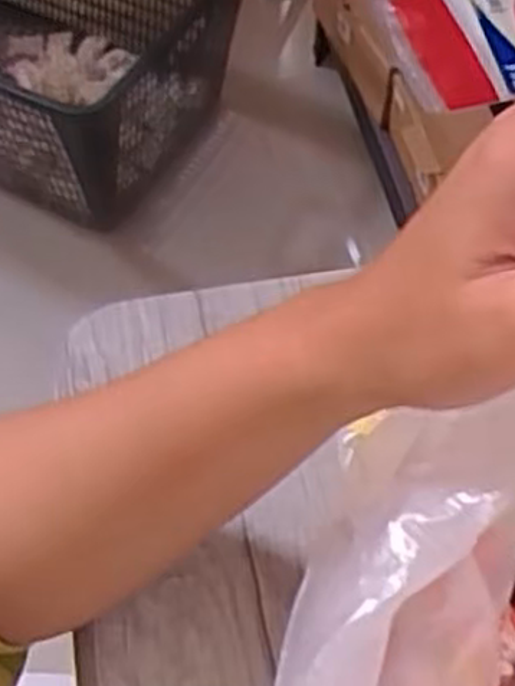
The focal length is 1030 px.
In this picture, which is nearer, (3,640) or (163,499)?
(163,499)

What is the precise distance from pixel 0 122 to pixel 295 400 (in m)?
1.22

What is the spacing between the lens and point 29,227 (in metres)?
1.54

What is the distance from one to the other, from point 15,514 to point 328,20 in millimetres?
1205

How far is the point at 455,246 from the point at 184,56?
53.58 inches

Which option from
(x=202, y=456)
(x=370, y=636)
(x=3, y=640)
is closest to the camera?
(x=370, y=636)

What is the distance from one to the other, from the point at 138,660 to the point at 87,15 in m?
1.48

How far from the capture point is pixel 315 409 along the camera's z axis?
10.90 inches

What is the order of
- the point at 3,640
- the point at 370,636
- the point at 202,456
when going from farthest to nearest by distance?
the point at 3,640 → the point at 202,456 → the point at 370,636

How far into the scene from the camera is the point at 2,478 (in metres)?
0.34

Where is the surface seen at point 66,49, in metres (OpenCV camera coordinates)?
(-0.315, -0.485, 1.646)

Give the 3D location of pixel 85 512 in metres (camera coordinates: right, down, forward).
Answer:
(-0.053, 0.051, 0.316)

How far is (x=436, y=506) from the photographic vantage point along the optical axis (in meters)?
0.26

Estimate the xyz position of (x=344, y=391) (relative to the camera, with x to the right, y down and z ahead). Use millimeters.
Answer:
(22, 12, 270)

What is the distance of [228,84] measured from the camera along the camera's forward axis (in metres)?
1.53

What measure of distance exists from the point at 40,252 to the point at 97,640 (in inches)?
49.72

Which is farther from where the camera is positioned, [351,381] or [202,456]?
[202,456]

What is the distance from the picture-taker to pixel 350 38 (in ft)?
4.52

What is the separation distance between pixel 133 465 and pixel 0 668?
115 mm

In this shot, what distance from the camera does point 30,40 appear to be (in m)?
1.66

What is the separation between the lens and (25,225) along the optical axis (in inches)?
60.64

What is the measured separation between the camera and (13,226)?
5.116 ft
